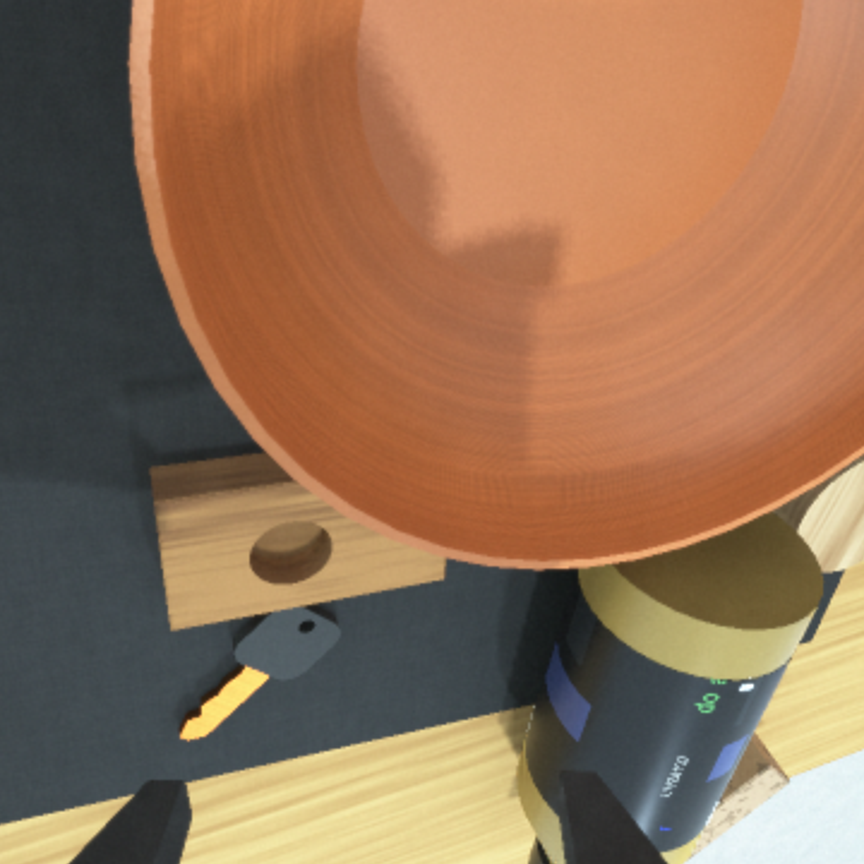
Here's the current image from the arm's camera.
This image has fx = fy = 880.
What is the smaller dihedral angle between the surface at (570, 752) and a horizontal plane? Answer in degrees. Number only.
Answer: 73
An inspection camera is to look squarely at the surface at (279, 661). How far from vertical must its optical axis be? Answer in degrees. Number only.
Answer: 0
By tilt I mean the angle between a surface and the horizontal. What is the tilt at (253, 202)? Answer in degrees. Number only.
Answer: 45
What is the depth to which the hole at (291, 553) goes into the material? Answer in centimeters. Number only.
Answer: 0.8
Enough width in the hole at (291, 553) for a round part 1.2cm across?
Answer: Yes.
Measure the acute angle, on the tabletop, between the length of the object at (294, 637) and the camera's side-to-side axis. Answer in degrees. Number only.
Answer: 41
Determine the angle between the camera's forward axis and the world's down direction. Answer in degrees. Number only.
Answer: 40
